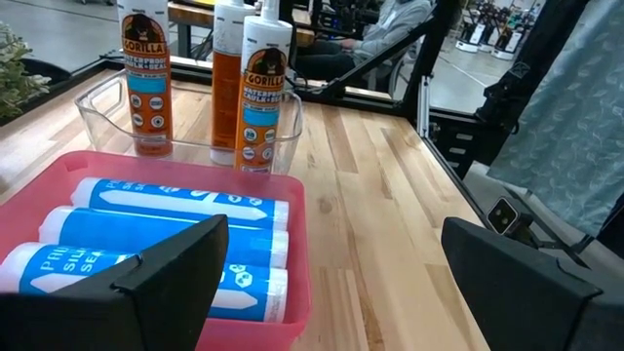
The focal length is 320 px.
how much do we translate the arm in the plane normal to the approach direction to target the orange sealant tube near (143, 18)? Left by 0.193 m, up by 0.102 m
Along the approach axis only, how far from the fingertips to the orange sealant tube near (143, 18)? About 0.275 m
